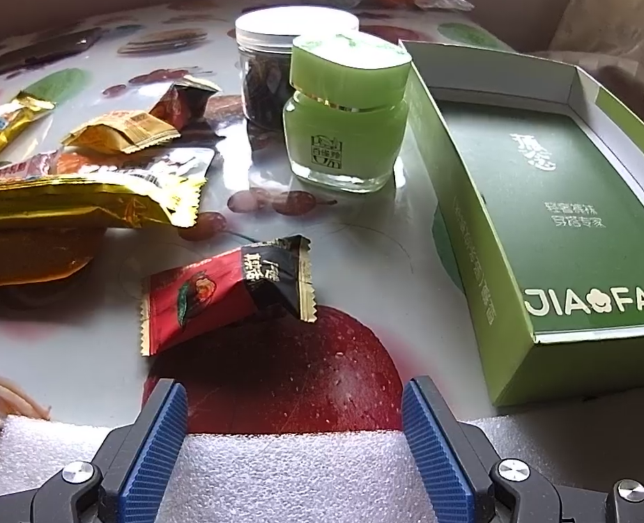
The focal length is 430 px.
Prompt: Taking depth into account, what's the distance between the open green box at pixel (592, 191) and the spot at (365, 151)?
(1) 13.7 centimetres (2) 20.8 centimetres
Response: 1

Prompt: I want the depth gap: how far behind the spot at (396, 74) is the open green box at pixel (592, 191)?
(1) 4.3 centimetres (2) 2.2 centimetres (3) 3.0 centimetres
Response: 1

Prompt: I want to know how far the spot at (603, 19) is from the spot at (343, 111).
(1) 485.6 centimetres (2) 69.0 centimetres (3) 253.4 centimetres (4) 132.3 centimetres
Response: 2

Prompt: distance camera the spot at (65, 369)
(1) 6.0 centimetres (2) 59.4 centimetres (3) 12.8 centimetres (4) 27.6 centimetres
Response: 3

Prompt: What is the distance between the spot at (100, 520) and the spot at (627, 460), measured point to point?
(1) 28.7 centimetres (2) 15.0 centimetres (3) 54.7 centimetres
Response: 2

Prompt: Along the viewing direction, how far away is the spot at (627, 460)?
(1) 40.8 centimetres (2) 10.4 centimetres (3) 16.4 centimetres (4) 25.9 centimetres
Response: 2

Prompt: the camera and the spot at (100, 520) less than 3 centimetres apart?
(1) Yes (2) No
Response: 2

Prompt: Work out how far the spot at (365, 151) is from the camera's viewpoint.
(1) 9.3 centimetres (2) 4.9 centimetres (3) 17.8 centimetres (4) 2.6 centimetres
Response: 3

